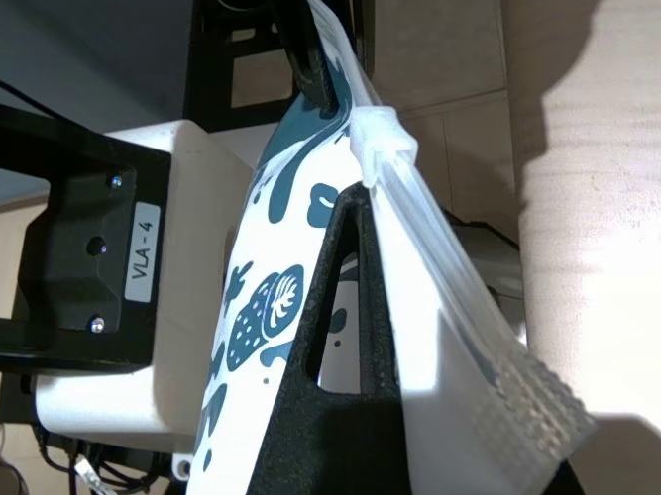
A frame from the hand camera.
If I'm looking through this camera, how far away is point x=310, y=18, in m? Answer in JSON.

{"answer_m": 0.17}

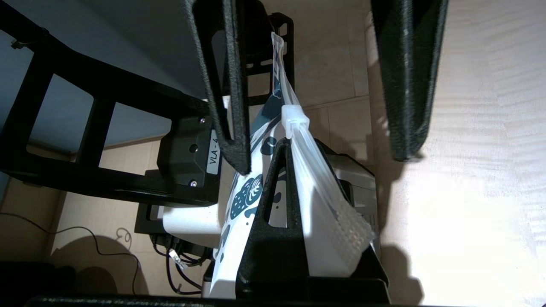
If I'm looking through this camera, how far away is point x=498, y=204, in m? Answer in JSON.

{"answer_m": 0.26}

